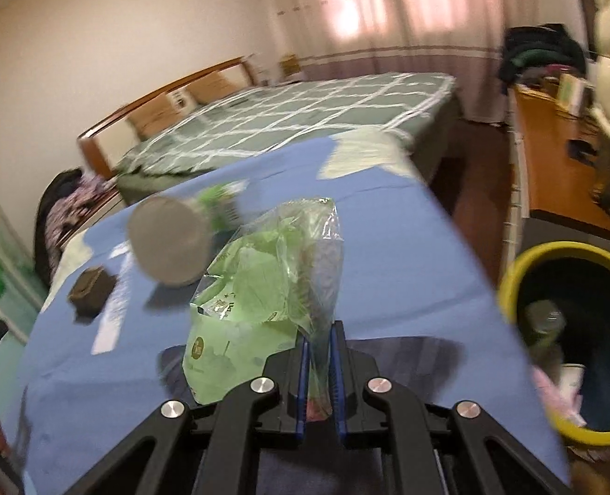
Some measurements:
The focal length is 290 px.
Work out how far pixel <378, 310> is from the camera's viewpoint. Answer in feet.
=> 0.6 feet.
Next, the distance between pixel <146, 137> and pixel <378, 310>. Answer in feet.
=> 7.8 feet.
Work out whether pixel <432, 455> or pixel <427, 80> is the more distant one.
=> Pixel <427, 80>.
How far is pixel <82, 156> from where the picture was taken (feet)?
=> 5.6 feet.
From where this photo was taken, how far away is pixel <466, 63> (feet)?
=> 6.3 feet.
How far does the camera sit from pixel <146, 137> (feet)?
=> 6.3 feet.
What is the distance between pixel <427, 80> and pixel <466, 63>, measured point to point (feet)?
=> 3.3 feet.
